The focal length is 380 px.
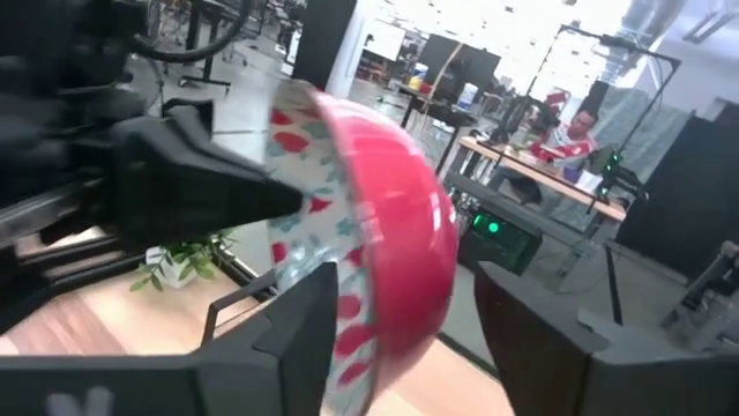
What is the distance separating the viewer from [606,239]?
9.076ft

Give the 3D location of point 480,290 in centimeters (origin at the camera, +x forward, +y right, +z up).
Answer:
(10.1, 2.9, -2.2)

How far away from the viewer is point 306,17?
226.75 inches

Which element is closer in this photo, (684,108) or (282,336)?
(282,336)

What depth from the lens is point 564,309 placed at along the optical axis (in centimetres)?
7.5

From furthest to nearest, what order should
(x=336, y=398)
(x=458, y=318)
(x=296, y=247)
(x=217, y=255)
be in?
(x=458, y=318) > (x=217, y=255) > (x=296, y=247) > (x=336, y=398)

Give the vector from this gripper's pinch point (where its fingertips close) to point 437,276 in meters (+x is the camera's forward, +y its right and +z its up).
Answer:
(0.001, 0.009, -0.001)

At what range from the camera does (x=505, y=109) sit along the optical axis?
3.28m

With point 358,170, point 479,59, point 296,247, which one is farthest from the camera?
point 479,59

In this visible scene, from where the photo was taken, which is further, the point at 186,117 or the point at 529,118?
the point at 529,118

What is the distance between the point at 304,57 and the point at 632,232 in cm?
512.4

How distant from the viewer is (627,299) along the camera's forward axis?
3319mm

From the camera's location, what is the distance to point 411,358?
0.379ft

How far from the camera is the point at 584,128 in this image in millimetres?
3237

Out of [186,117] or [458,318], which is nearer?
[186,117]

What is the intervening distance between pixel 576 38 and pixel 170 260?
158.88 inches

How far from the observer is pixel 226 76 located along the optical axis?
17.035 feet

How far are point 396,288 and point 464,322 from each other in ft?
7.72

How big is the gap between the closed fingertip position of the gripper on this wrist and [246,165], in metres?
0.10

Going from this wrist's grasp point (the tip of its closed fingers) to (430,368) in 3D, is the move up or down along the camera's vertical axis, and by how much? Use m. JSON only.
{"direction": "down", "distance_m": 0.149}

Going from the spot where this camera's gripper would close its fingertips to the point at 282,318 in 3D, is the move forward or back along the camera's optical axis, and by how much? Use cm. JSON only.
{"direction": "back", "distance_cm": 3.8}

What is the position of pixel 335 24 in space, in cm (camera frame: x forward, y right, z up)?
(566.8, -54.8, 280.8)

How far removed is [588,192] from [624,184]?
390mm

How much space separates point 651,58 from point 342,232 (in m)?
4.12

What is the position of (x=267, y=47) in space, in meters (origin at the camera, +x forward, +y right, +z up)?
(5.930, -1.653, 2.574)

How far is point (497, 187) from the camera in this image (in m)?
3.39

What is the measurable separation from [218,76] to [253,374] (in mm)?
5721
